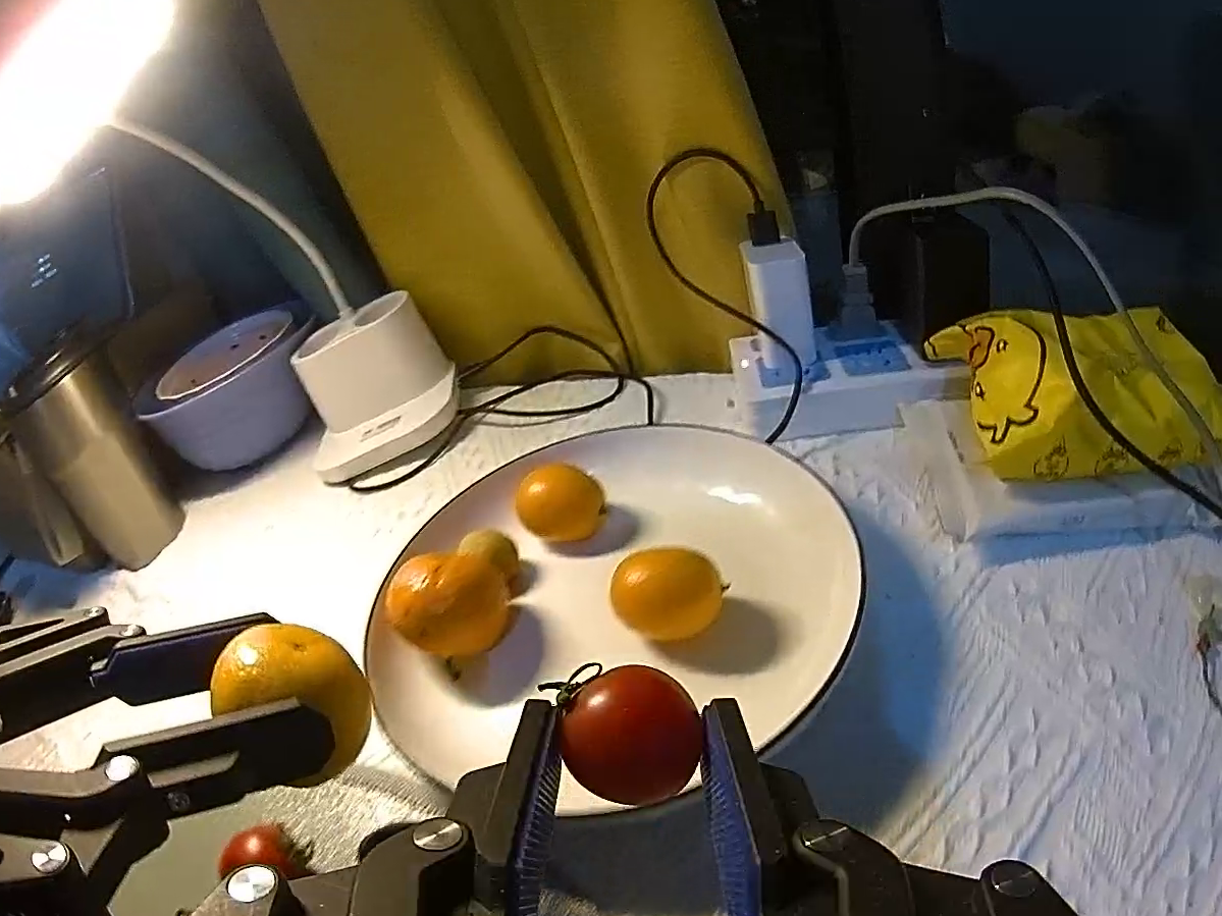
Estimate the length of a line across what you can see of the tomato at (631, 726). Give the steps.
True size ≈ 2.6 cm
Endpoints: (631, 665), (631, 804)
Size in pixels = 804 - 665 = 139 px
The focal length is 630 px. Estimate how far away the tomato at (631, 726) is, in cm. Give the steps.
Distance from the camera = focal length * true size / size in pixels = 630 * 2.6 / 139 = 11.8 cm
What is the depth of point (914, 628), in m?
0.203
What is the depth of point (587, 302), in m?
0.356
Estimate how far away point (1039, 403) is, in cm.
19.3
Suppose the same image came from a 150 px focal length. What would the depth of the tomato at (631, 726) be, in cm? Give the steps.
Distance from the camera = focal length * true size / size in pixels = 150 * 2.6 / 139 = 2.8 cm
